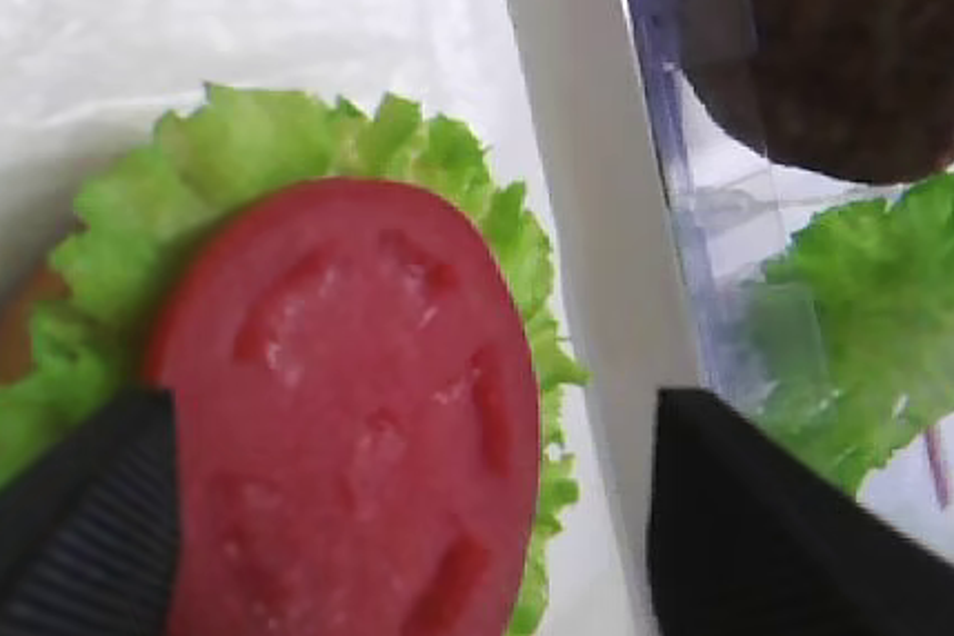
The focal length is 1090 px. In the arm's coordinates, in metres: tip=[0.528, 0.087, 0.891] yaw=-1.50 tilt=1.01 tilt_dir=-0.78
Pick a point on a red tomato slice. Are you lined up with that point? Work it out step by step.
Red tomato slice: pixel (356, 465)
Where the gripper would land if it went straight down: (222, 465)
Offset right in the image ≈ 0.024 m
Offset up in the image ≈ -0.001 m
Image right, in the arm's axes = (cos(yaw), sin(yaw)) = (cos(-1.50), sin(-1.50)) = (0.071, -0.997)
Image up, in the arm's axes = (-sin(yaw), cos(yaw)) = (0.997, 0.071)
Move = offset right × image right + offset up × image up = 0.024 × (0.071, -0.997) + (-0.001) × (0.997, 0.071) = (0.001, -0.024) m
Goal = tip + move = (0.528, 0.087) + (0.001, -0.024) = (0.529, 0.063) m
Length of the move = √(0.001² + (-0.024)²) = 0.024 m
Lined up (within 0.02 m)? 0.024 ≥ 0.02, so no
